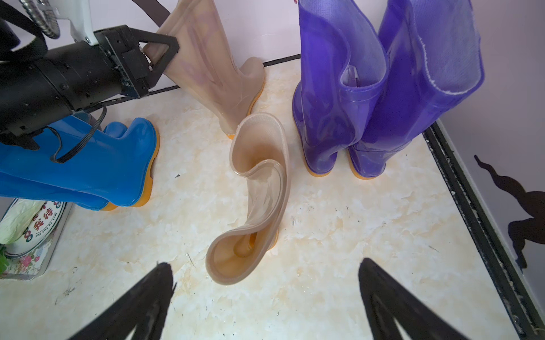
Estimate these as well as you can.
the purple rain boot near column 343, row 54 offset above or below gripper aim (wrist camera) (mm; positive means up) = +93
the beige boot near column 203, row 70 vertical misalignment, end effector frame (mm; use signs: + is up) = +75
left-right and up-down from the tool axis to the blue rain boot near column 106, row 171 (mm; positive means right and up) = [-321, -98]
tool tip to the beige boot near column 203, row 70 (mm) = 316
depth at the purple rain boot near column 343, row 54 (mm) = 198
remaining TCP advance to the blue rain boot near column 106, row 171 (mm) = 271
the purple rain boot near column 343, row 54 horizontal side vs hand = right
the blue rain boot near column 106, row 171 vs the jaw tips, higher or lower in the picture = higher
